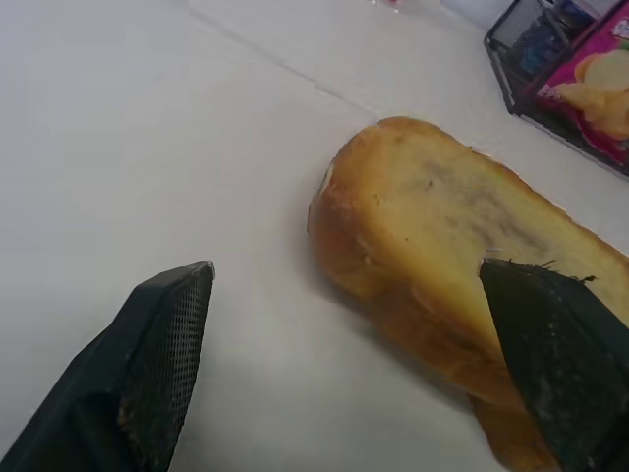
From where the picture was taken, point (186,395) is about 0.082 metres away.
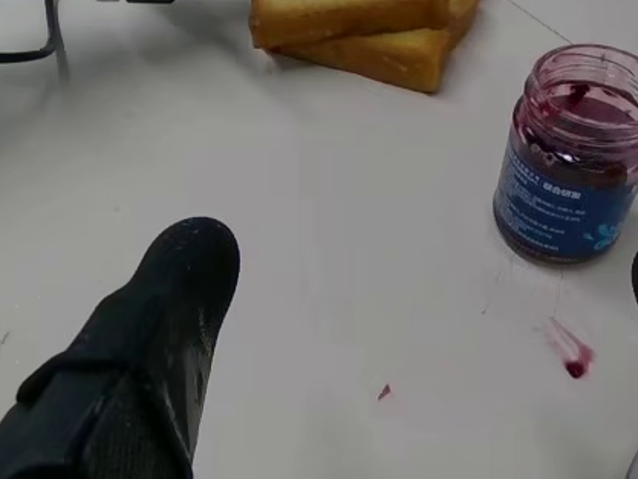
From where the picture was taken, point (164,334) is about 0.076 metres away.
